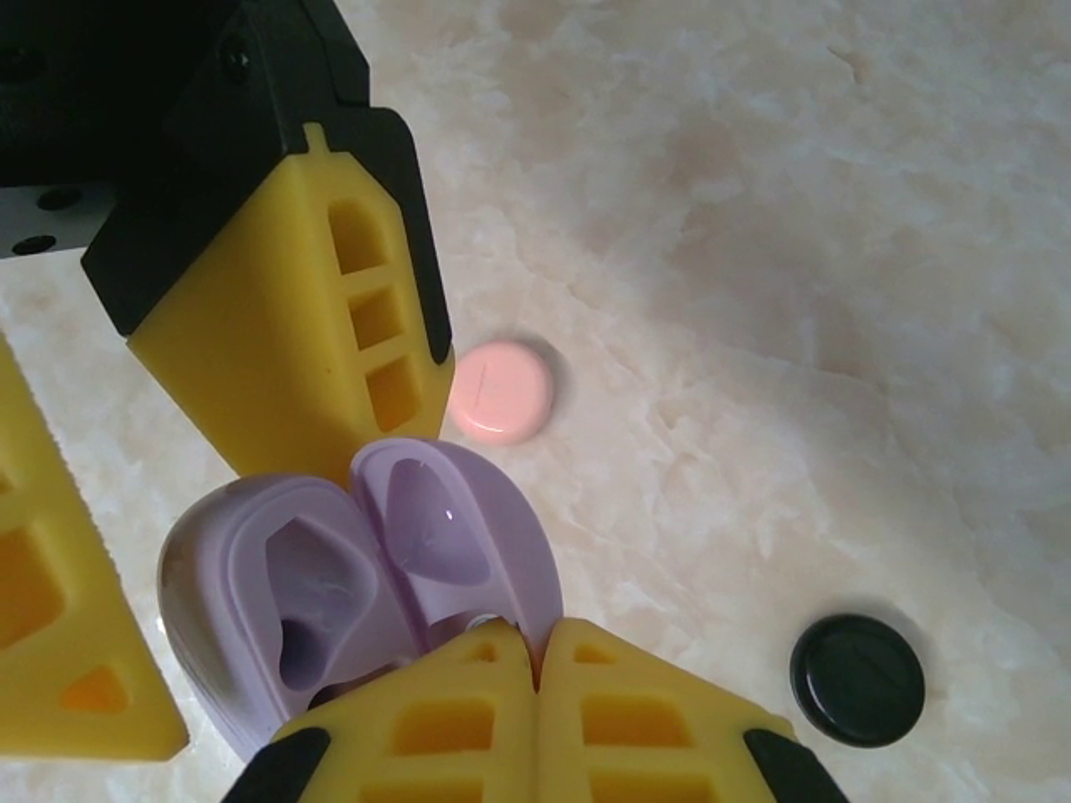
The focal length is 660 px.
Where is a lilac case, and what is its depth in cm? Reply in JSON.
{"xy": [303, 586], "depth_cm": 8.3}
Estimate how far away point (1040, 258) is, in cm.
30.9
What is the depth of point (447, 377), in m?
0.11
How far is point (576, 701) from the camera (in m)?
0.07
